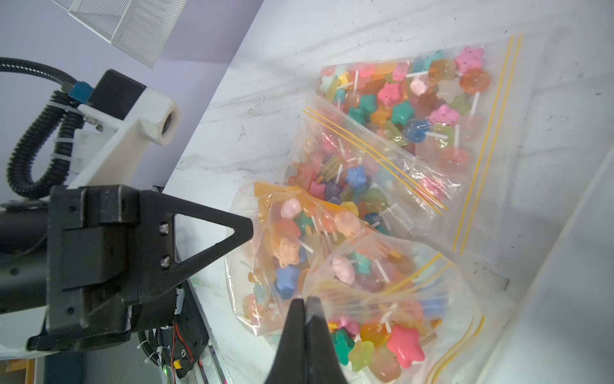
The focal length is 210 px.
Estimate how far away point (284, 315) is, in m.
0.168
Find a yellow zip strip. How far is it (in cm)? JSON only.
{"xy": [519, 43], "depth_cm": 18.5}
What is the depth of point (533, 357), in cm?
13.5
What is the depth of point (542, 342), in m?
0.135
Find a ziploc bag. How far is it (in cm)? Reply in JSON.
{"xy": [352, 170], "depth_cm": 23.0}
